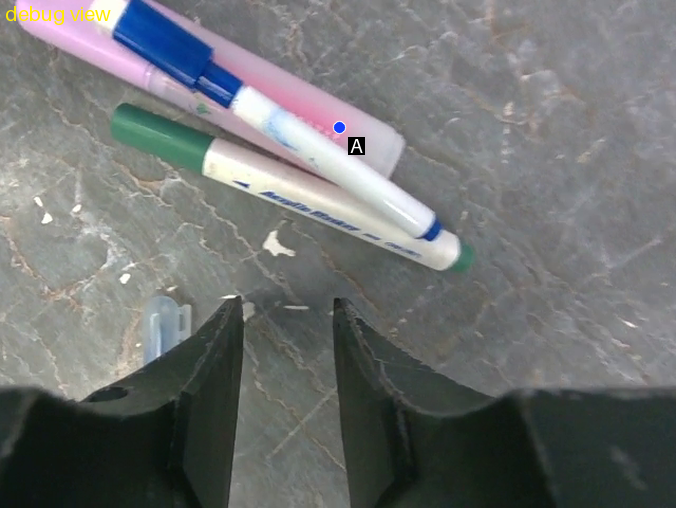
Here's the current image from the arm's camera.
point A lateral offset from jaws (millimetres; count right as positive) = +15
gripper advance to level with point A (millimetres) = 35
